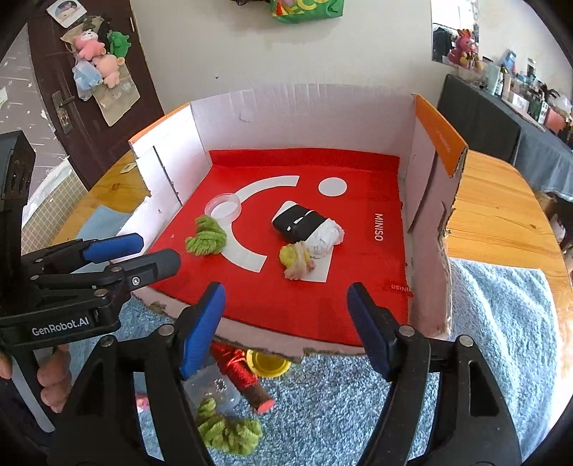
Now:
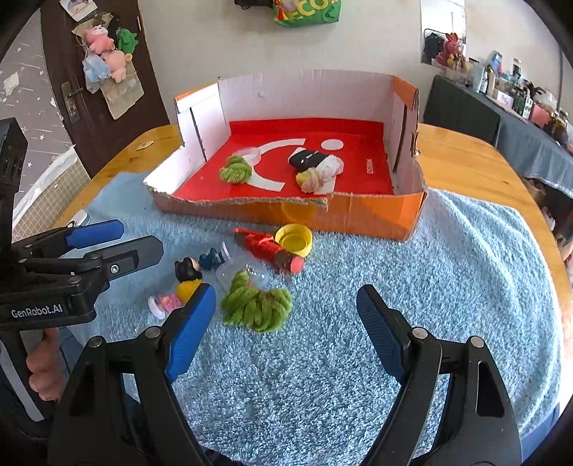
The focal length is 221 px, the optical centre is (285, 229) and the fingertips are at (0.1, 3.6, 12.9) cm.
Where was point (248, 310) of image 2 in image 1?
[215, 442]
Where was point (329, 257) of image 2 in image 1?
[311, 377]
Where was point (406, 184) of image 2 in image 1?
[426, 272]
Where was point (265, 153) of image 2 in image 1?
[249, 199]
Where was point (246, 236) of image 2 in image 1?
[214, 347]
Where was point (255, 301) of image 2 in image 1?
[222, 436]
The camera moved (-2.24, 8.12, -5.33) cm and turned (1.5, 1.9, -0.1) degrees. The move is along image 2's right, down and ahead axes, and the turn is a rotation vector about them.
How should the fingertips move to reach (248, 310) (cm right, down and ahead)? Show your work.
Match in image 1: (215, 442)
Lens distortion: too large to triangulate
Depth ~ 12.9 cm
Right of the camera ~ -2.3 cm
Down from the camera ~ 5.1 cm
From the fingertips = (right, down, depth) - fingertips = (-2.3, 5.1, 12.9) - (0.1, 3.6, 12.9) = (-2.4, 1.5, 0.0) cm
Would the fingertips close on that exact spot? maybe
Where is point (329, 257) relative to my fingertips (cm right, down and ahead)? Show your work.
Match in image 1: (311, 377)
Lens distortion: too large to triangulate
Depth ~ 17.7 cm
Right of the camera = (x - centre x) * depth / focal length = (329 - 285) * 17.7 / 221 = 3.5 cm
Down from the camera = (y - centre y) * depth / focal length = (257 - 229) * 17.7 / 221 = 2.2 cm
From the fingertips = (right, down, depth) - fingertips = (3.5, 2.2, 17.7) - (0.1, 3.6, 12.9) = (3.4, -1.4, 4.8) cm
Would the fingertips close on that exact spot? no
